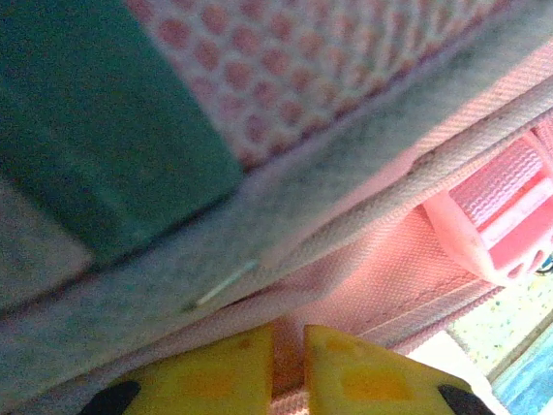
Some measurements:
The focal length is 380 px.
whether the spot at pixel <525, 38> is farther from the viewer than the pink strap buckle at <500, 222>
A) Yes
B) No

B) No

So which is further, the spot at pixel <244, 380> or the spot at pixel <425, 267>?
A) the spot at pixel <244, 380>
B) the spot at pixel <425, 267>

B) the spot at pixel <425, 267>

Estimate the depth separation of the spot at pixel <442, 206> relative to the spot at pixel <227, 220>.
A) 6 cm
B) 3 cm

B) 3 cm

How distant is the pink strap buckle at <500, 222> from the spot at pixel <270, 314>?
A) 11 cm
B) 5 cm

B) 5 cm

